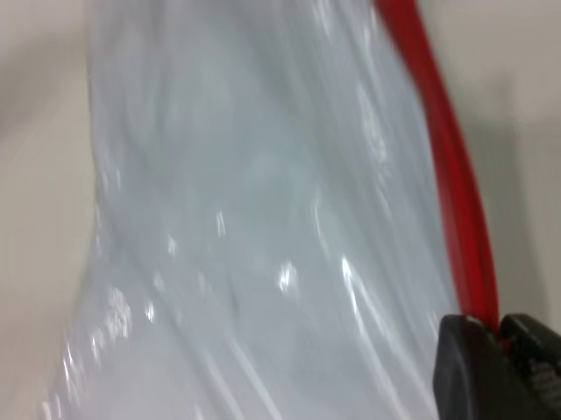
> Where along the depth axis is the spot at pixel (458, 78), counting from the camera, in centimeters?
24.5
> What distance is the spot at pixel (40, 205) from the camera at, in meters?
0.357
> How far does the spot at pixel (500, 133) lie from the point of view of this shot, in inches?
8.8
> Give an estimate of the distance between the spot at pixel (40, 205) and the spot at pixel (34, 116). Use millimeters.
95
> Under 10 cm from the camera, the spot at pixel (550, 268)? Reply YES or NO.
NO
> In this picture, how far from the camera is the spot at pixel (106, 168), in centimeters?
33.7
